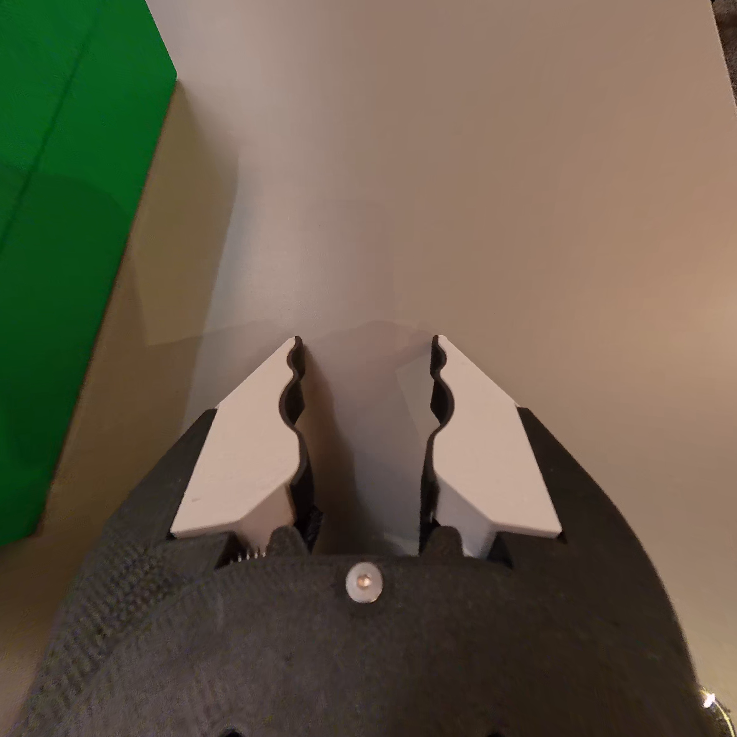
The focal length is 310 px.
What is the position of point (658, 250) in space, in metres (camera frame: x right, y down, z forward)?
(0.152, -0.062, 0.162)

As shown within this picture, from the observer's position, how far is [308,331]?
0.156 meters

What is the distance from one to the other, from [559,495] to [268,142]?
0.223 metres

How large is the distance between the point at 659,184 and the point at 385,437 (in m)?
0.205

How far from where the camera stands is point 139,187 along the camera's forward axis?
0.173m

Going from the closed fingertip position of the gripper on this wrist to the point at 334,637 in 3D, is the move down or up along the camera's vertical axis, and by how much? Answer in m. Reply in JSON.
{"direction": "down", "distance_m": 0.053}

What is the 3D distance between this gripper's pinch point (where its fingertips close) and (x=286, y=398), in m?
0.067

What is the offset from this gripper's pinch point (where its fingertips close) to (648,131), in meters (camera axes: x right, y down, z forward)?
(0.162, -0.123, 0.027)

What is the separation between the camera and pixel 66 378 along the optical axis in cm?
14.1

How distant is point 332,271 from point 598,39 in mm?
231

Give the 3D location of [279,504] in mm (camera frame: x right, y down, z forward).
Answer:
(-19, 30, 68)

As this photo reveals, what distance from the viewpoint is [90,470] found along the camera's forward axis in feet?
0.463

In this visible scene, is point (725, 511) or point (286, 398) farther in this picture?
point (725, 511)

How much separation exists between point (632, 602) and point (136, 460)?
175mm

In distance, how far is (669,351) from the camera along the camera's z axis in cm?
14.9

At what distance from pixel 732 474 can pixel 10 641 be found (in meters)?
0.312

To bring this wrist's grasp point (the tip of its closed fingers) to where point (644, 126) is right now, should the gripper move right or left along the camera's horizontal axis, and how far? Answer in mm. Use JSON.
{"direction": "right", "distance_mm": 160}

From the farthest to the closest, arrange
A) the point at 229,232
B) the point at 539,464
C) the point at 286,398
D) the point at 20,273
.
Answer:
the point at 229,232 > the point at 20,273 > the point at 286,398 > the point at 539,464

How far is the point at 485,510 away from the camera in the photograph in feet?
0.210

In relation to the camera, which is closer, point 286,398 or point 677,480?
point 286,398

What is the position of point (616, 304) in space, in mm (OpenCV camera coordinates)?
(125, -32, 155)

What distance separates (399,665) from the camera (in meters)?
0.041

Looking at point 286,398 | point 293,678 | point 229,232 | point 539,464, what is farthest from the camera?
point 229,232

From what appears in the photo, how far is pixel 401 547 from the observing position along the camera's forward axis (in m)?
0.133

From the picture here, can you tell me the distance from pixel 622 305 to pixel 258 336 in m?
0.184

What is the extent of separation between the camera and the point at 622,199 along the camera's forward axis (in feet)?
0.555

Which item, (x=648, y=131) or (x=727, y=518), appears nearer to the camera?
(x=727, y=518)
